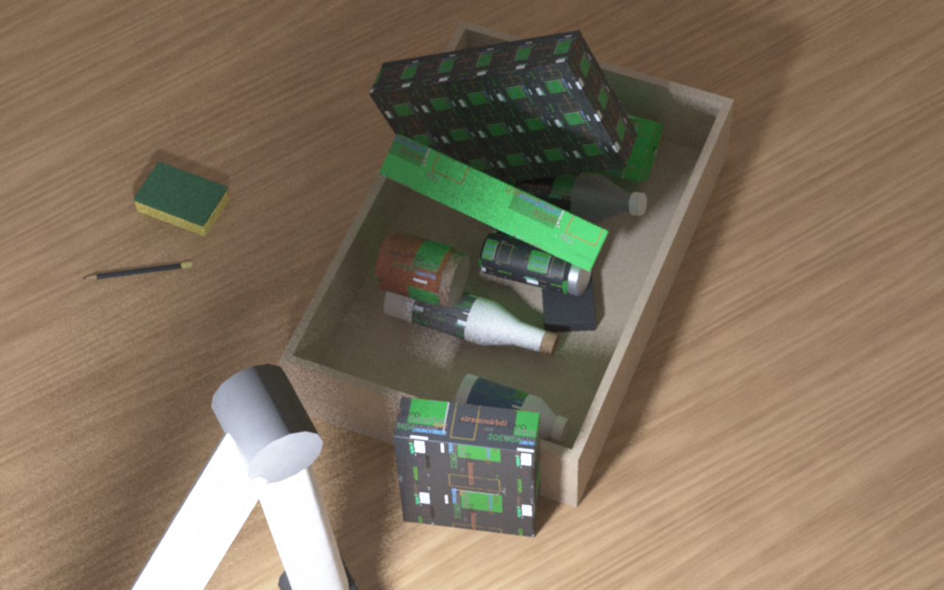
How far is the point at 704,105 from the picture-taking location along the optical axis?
2934mm

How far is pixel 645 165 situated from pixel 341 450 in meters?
0.58

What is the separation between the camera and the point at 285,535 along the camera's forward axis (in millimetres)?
2303

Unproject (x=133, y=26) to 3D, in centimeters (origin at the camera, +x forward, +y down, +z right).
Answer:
(318.1, -39.5, -49.9)

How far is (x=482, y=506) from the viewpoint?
8.679 ft

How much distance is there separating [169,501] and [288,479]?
57.9 centimetres

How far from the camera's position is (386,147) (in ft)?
9.98

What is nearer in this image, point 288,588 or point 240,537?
point 288,588

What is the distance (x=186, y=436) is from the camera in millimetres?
2789

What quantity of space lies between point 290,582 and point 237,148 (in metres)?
0.82

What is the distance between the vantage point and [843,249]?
292.3 cm

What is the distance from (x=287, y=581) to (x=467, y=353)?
473mm

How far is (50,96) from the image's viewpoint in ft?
10.21

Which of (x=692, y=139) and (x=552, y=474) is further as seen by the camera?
(x=692, y=139)

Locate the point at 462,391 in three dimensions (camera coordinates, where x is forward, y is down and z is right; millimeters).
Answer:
(2744, 122, -13)

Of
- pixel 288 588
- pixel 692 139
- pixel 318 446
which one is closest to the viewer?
pixel 318 446

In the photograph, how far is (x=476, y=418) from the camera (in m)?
2.54
